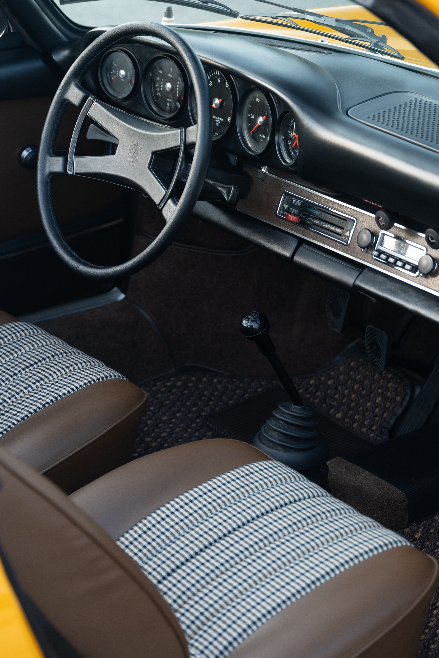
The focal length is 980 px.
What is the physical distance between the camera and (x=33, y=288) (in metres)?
2.90

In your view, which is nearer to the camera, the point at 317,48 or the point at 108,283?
the point at 317,48

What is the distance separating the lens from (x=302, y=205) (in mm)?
2423

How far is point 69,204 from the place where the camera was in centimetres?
290

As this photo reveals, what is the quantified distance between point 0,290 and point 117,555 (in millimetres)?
1798

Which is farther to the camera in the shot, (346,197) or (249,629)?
(346,197)

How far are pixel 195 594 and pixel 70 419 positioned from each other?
2.11 ft

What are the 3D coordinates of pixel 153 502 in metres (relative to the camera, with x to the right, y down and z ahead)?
(-0.12, 0.32, 1.77)

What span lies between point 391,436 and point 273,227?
741 millimetres

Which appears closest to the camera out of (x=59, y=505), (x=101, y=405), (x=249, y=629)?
(x=59, y=505)

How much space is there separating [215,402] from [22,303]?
26.2 inches

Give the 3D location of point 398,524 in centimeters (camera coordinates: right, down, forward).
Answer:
(44, 48, 242)

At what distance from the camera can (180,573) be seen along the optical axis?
1.62m

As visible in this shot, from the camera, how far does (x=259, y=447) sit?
264 cm

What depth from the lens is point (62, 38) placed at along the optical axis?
2.76 m

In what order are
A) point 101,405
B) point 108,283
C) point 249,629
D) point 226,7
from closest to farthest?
point 249,629 → point 101,405 → point 226,7 → point 108,283

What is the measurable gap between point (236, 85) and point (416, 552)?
1.29 m

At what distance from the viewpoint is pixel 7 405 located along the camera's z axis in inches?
83.8

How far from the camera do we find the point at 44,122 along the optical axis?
2.61 m

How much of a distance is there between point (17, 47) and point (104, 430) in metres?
1.25

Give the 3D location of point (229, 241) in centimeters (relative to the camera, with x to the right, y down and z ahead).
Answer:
(3, -26, 299)

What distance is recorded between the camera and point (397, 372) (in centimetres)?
290

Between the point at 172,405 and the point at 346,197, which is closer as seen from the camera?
the point at 346,197
